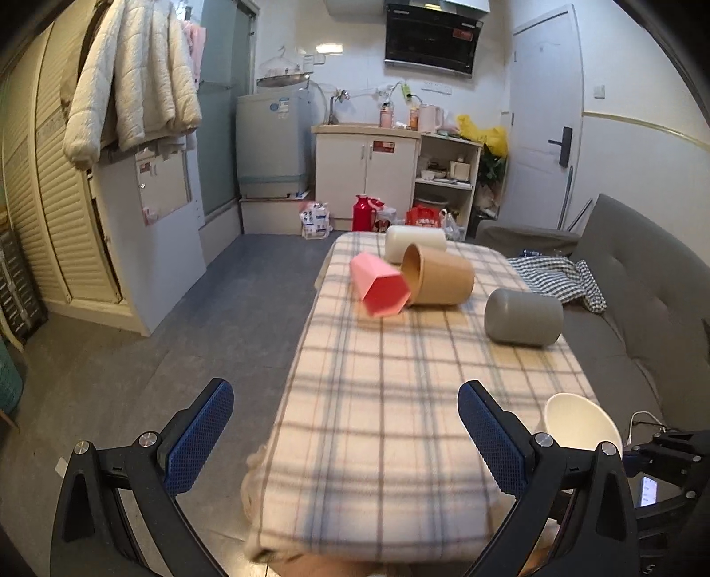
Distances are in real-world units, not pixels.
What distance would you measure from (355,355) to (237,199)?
1.932 meters

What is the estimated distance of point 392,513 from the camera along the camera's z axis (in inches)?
6.43

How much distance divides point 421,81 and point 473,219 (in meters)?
1.267

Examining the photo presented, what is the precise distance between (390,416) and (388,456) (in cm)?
4.3

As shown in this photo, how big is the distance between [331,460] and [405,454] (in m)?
0.064

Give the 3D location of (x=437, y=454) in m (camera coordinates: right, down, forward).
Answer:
(0.083, 0.134, 0.206)

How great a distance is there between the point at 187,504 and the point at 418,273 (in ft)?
2.600

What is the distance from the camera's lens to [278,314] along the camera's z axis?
119.5cm

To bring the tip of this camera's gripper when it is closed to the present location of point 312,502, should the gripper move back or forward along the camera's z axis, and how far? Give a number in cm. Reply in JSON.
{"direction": "forward", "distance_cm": 4.0}

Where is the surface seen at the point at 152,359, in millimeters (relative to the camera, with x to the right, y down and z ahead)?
(-786, 228, 902)

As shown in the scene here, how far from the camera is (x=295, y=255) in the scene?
5.483ft

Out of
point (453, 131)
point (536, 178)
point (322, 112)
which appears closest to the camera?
point (536, 178)

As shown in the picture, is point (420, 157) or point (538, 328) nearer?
point (538, 328)

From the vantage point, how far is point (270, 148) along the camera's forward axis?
160.8 centimetres

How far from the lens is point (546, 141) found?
115.3 cm

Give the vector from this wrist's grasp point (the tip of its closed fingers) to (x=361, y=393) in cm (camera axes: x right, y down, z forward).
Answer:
(1.8, 5.6, 13.3)

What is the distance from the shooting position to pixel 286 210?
1871 millimetres

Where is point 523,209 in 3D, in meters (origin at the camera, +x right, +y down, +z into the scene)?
(1.289, -0.675, 1.568)

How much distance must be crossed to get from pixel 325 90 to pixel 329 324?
2.217 metres

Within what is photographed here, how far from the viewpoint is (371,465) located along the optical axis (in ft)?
0.656

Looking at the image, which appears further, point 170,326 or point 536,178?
point 536,178

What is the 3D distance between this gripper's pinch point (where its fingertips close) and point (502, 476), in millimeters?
87

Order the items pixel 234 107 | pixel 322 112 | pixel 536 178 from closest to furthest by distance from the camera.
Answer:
1. pixel 536 178
2. pixel 234 107
3. pixel 322 112

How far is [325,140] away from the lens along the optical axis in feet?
5.436

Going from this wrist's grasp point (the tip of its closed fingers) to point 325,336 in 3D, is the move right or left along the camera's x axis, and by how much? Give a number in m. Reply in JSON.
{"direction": "left", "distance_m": 0.023}

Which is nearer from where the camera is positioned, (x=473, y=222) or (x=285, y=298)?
(x=285, y=298)

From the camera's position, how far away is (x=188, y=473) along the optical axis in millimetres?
63
